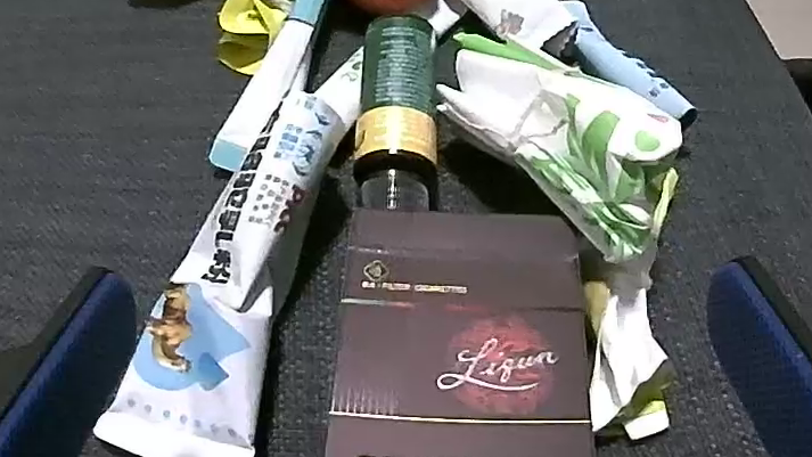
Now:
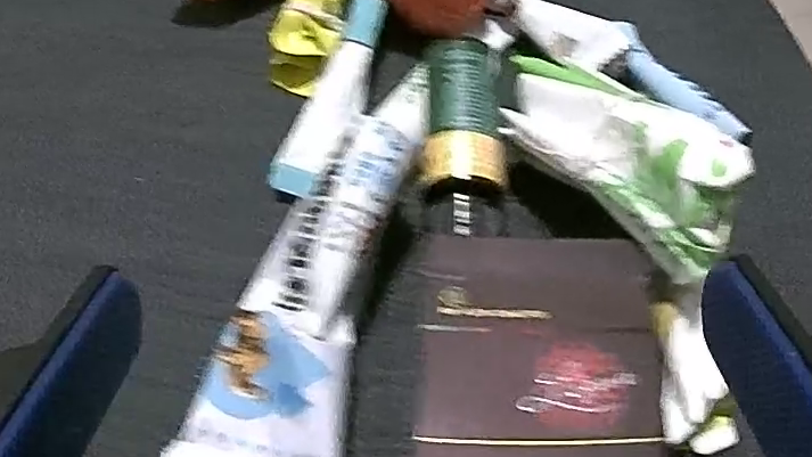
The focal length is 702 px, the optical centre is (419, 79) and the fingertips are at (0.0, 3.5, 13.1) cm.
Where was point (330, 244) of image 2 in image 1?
[254, 216]
